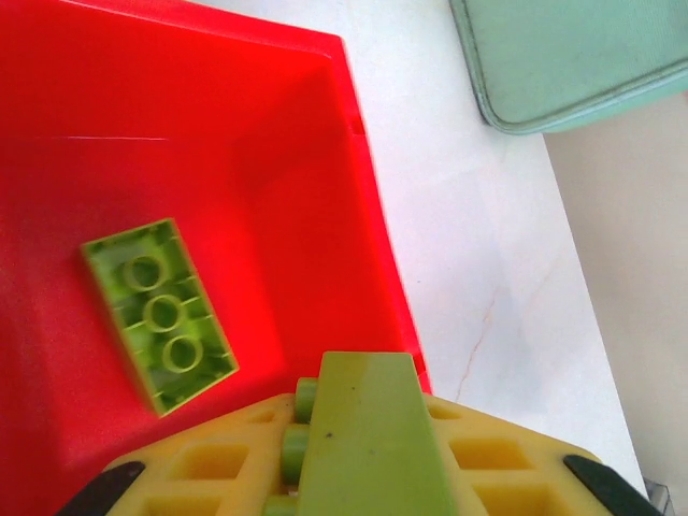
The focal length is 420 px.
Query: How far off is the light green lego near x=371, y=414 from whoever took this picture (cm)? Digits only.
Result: 6.9
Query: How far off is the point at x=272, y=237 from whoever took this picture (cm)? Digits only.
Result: 18.3
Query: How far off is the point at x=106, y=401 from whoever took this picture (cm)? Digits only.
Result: 15.1
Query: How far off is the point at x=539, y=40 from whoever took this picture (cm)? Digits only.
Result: 32.5
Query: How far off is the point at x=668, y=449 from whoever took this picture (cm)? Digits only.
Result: 50.3
